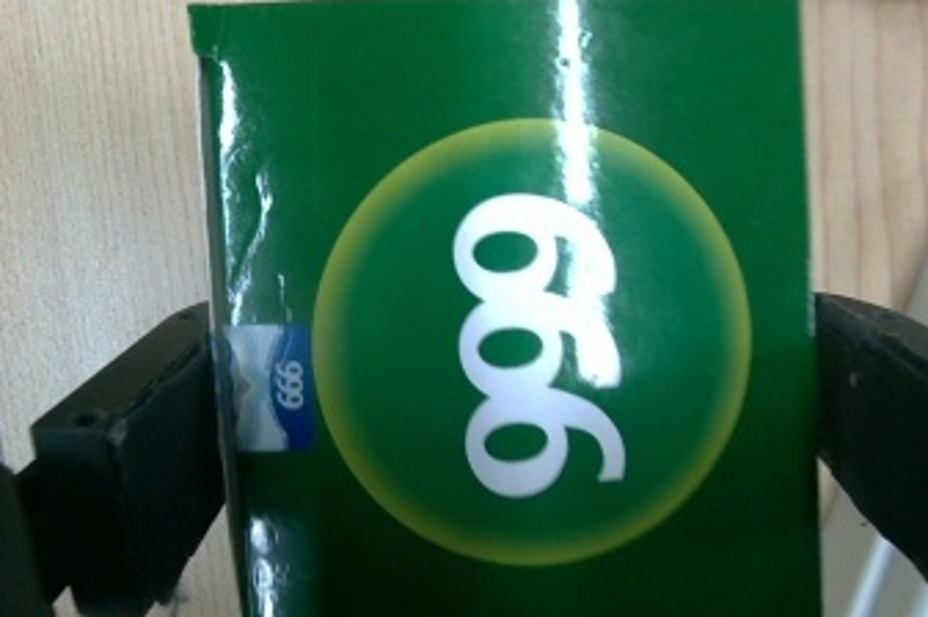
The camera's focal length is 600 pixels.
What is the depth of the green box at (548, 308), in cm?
7.0
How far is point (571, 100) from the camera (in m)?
0.07
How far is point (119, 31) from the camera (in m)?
0.14
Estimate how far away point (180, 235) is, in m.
0.14
